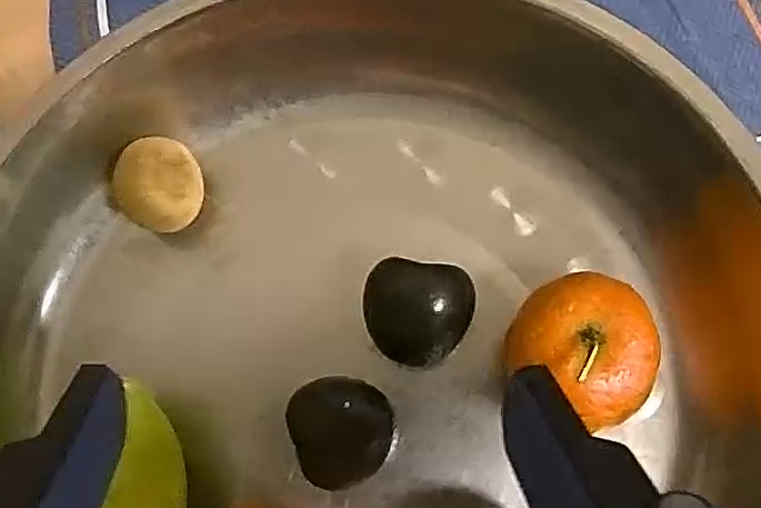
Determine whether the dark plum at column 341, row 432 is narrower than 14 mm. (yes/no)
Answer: no
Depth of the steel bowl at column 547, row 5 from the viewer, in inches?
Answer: Roughly 6.1 in.
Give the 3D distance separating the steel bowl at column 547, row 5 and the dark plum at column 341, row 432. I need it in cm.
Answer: Approximately 11.2 cm.
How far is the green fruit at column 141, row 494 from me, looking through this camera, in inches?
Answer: Roughly 5.5 in from the viewpoint.
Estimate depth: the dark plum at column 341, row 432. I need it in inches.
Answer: 5.7 in.
